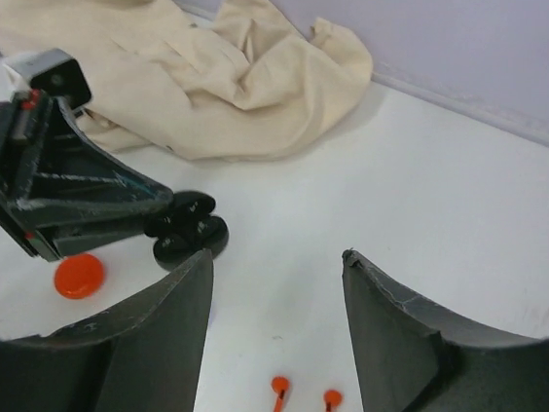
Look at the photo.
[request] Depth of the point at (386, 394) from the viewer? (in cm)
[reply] approximately 8.8 centimeters
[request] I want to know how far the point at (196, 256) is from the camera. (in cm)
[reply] approximately 13.5 centimeters
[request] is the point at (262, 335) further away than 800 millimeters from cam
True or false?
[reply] false
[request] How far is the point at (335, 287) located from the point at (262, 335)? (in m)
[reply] approximately 0.090 meters
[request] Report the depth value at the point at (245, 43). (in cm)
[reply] approximately 52.4 centimeters
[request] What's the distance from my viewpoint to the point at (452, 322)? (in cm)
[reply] approximately 7.7 centimeters
